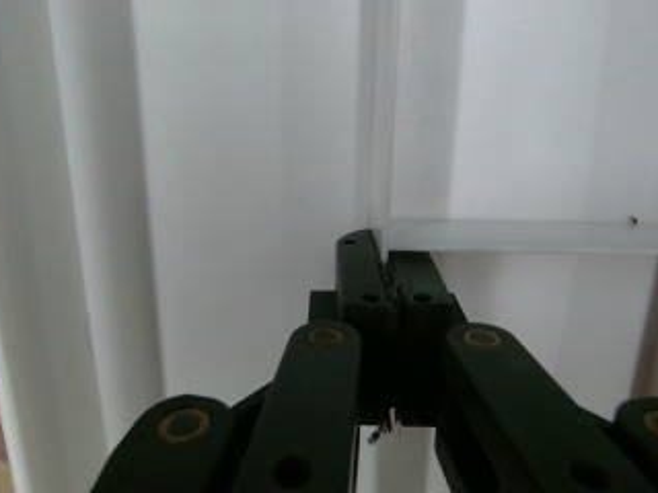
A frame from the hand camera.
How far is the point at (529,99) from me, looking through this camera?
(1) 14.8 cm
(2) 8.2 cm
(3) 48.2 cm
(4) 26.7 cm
1
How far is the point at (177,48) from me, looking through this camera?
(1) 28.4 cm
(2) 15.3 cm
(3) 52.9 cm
2
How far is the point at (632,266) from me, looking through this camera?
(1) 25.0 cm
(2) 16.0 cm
2
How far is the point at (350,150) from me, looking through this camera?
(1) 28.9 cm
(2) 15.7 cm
2
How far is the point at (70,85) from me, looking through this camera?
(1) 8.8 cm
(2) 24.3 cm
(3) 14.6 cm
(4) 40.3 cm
3
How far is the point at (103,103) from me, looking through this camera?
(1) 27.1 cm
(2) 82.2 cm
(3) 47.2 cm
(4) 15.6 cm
4
